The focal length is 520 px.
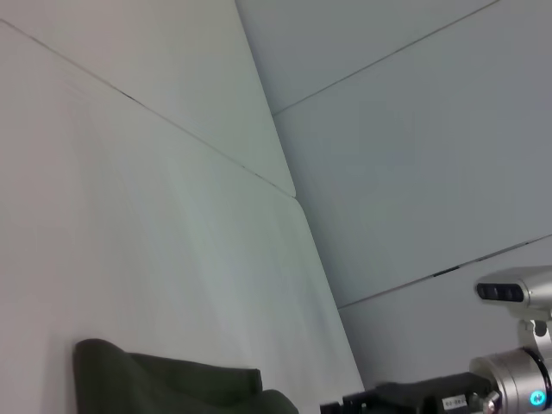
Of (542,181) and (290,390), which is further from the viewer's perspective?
(542,181)

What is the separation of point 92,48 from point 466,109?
60.1 cm

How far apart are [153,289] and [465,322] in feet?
1.86

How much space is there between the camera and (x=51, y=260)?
12.75 inches

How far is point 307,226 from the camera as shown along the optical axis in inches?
35.36

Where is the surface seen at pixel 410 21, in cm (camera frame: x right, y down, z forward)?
(24.0, -32.3, 90.5)

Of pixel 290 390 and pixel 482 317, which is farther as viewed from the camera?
pixel 482 317

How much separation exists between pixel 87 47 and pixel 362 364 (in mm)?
637

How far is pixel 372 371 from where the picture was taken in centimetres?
85.2

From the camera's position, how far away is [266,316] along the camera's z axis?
1.927 feet

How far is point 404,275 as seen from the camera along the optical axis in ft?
2.79

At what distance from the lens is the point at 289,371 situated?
23.12 inches

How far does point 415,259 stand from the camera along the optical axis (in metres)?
0.85

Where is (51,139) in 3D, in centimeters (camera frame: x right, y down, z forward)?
(-15.3, -5.0, 37.1)

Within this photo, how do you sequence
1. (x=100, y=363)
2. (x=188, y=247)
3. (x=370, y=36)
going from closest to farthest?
1. (x=100, y=363)
2. (x=188, y=247)
3. (x=370, y=36)

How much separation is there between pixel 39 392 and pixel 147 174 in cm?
23.4

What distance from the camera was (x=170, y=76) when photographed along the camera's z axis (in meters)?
0.61

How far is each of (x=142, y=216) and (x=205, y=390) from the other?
148 mm

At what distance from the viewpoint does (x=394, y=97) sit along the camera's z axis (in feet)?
2.95

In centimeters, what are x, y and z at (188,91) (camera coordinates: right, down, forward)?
(-10.0, -14.5, 64.6)

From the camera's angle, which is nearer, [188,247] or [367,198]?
[188,247]

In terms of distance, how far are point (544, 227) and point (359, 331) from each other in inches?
12.71

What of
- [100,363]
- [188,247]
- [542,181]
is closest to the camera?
[100,363]
